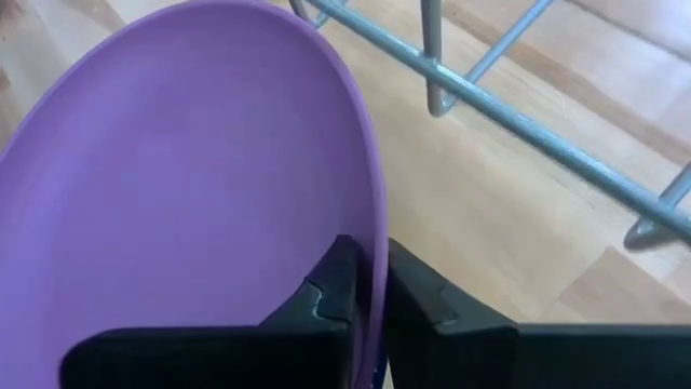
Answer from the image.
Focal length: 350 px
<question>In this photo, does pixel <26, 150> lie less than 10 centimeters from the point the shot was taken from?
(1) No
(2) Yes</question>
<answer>(1) No</answer>
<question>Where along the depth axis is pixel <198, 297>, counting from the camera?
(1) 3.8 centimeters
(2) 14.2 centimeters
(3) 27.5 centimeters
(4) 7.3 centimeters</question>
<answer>(2) 14.2 centimeters</answer>
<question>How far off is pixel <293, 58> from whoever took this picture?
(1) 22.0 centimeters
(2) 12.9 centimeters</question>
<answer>(2) 12.9 centimeters</answer>
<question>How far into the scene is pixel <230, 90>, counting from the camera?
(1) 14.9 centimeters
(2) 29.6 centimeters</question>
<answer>(1) 14.9 centimeters</answer>
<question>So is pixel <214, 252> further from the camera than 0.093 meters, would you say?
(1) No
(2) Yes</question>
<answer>(2) Yes</answer>
